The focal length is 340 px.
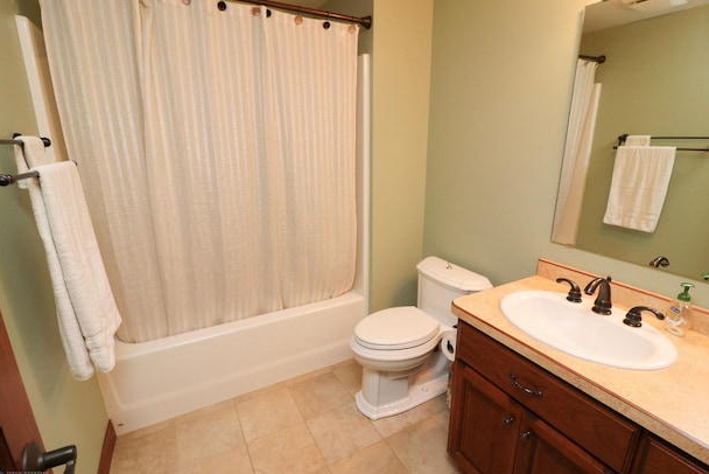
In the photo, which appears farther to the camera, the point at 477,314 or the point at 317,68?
the point at 317,68

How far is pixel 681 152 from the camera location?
44.8 inches

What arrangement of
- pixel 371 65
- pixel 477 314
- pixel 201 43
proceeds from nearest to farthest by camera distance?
1. pixel 477 314
2. pixel 201 43
3. pixel 371 65

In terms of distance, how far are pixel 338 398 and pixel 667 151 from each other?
1.90 metres

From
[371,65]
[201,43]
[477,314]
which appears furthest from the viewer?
[371,65]

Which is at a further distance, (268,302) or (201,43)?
(268,302)

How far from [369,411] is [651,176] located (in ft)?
5.44

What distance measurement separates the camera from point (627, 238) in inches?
51.5

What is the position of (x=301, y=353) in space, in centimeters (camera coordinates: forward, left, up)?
(216, 34, -75)

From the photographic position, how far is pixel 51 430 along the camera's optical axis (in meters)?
1.09

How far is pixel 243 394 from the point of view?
2.01 meters

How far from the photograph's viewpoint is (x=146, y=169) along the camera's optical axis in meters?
1.61

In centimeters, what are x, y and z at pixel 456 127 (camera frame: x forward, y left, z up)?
(198, -60, 64)

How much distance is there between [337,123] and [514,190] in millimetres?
1058

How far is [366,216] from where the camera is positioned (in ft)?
7.19

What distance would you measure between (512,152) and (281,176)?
1241 mm

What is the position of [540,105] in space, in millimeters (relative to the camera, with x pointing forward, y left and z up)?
(1539, -845, 596)

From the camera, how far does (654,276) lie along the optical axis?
1.25 meters

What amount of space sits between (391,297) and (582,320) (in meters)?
1.25

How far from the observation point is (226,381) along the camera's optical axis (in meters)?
1.94

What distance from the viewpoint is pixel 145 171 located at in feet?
5.29

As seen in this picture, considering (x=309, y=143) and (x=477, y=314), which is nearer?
(x=477, y=314)

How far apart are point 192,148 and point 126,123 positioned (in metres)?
0.29
